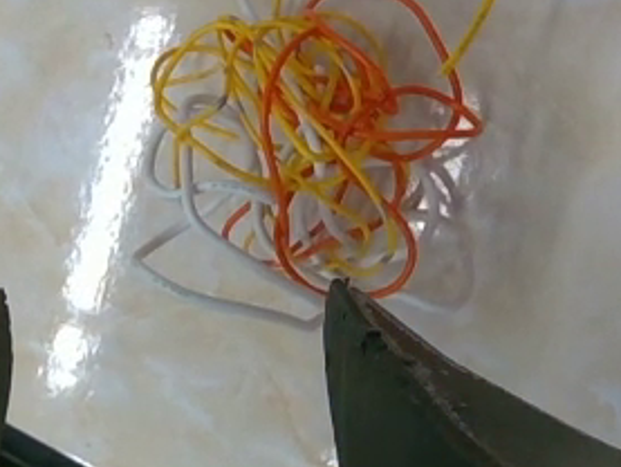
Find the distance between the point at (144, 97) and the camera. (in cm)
25.1 centimeters
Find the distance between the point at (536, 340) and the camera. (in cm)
22.3 centimeters
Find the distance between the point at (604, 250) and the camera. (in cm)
21.7 centimeters
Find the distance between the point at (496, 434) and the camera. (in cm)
9.0 centimeters
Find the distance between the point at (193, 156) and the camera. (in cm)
24.8 centimeters
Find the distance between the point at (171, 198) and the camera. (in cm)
25.1 centimeters
